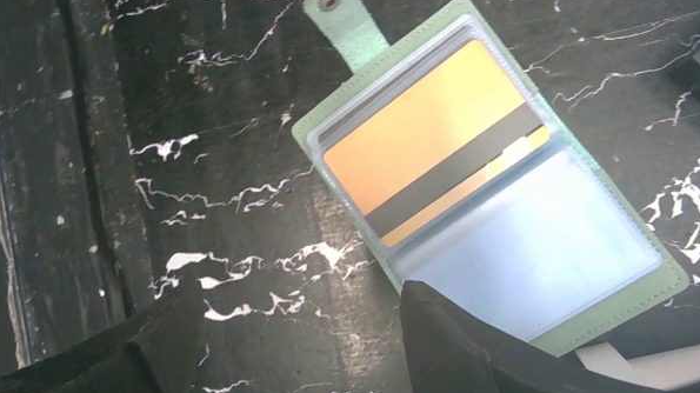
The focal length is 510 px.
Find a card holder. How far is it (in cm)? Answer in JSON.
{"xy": [492, 213], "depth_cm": 22.5}
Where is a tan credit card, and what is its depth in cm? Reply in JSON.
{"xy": [458, 128], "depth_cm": 22.4}
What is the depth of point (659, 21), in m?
0.213
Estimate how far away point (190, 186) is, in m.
0.284
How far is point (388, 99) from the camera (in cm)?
23.2
